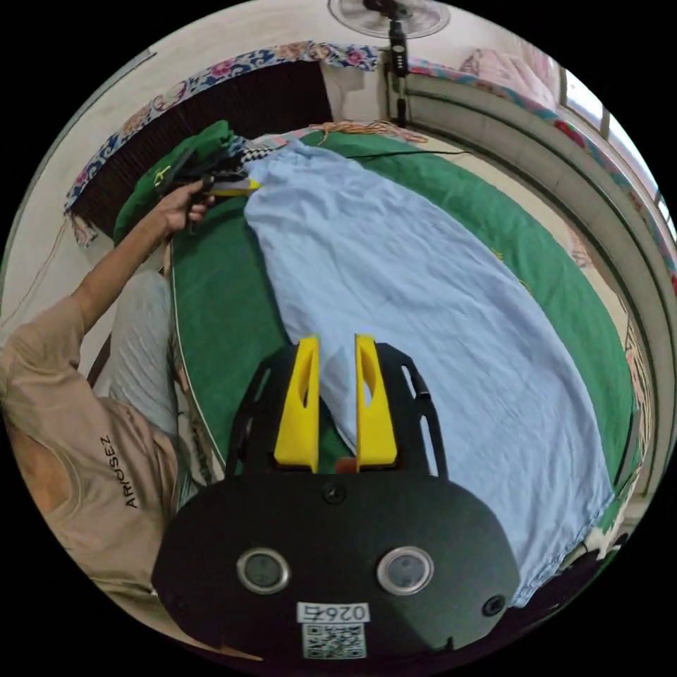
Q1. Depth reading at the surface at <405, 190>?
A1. ~356 millimetres

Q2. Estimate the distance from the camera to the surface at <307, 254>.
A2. ~322 millimetres

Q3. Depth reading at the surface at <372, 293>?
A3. ~285 millimetres

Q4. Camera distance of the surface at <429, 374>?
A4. ~244 millimetres

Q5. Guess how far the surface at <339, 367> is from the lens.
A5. ~242 millimetres

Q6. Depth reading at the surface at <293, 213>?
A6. ~361 millimetres

